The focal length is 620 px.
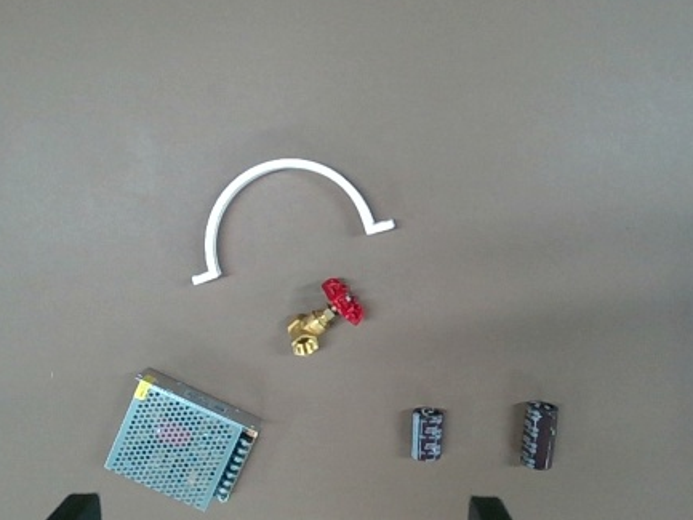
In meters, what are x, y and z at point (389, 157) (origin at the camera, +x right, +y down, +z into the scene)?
(0.041, -0.098, 0.606)

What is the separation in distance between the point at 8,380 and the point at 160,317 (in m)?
0.175

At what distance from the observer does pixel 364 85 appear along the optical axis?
0.601m

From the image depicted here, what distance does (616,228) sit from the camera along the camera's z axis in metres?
0.613

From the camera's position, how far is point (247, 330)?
61.8 cm

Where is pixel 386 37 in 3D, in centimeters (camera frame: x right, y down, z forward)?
(3.7, -20.9, 59.8)

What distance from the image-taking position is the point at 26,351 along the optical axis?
2.027ft

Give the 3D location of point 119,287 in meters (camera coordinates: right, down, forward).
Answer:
(-0.229, 0.027, 0.614)

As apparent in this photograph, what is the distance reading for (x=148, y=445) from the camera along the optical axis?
1.947 ft

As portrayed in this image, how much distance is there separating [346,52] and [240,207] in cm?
17.8

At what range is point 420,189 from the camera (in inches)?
23.98

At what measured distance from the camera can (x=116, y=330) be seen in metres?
0.617

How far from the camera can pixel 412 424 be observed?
2.055 feet

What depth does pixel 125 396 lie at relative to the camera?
0.622 meters

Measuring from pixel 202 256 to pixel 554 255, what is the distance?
346mm

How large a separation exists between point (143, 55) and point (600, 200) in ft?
1.516

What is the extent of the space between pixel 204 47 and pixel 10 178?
9.12 inches

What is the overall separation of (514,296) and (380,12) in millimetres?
301
